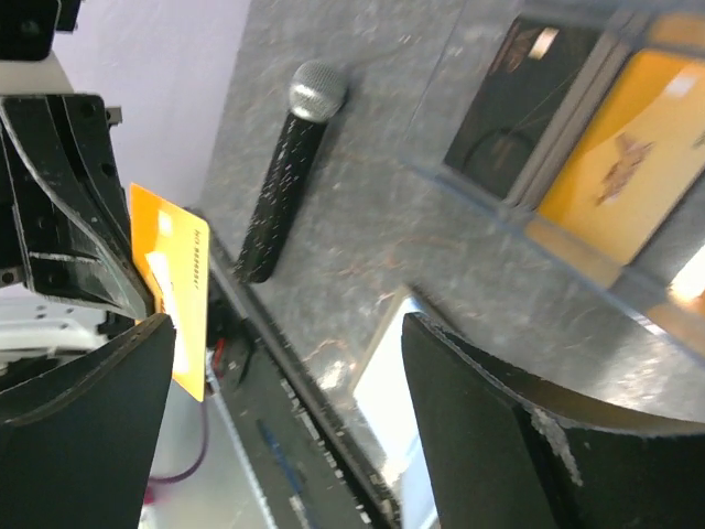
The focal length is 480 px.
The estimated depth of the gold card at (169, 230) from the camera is 6.9 inches.
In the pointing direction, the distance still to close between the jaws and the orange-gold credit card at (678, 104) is 4.0 inches.
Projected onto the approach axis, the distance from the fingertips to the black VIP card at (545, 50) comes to 7.0 inches.
